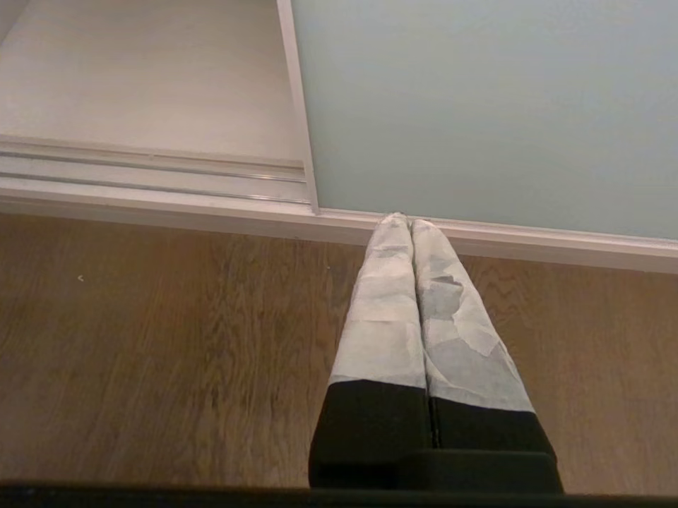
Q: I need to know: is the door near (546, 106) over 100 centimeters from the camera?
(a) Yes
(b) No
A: (b)
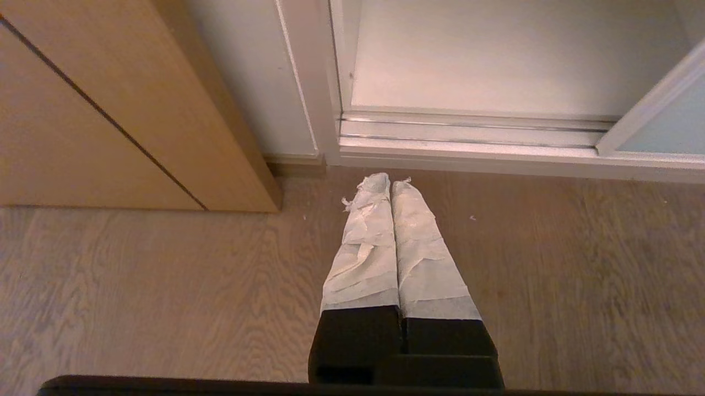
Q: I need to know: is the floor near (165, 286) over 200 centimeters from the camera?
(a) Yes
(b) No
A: (b)
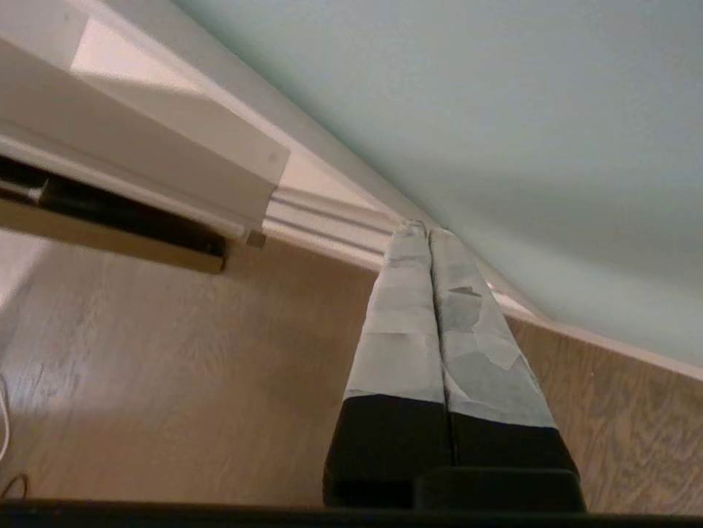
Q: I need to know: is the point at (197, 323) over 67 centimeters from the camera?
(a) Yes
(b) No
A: (a)
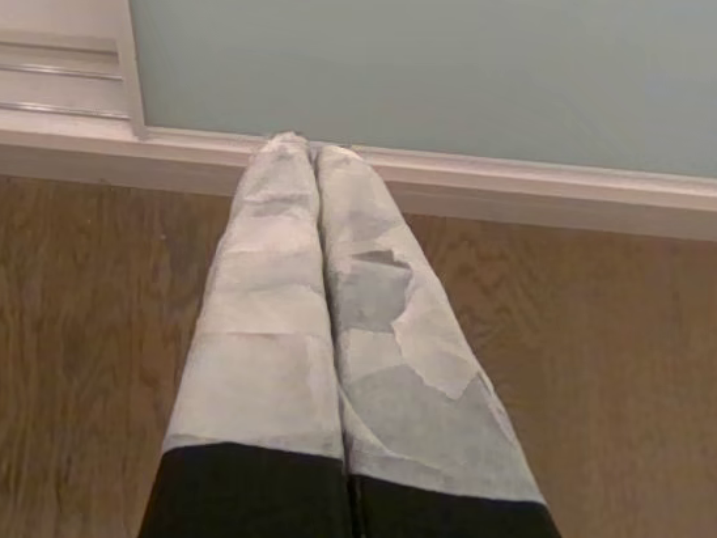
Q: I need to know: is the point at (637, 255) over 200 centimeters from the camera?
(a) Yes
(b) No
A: (b)
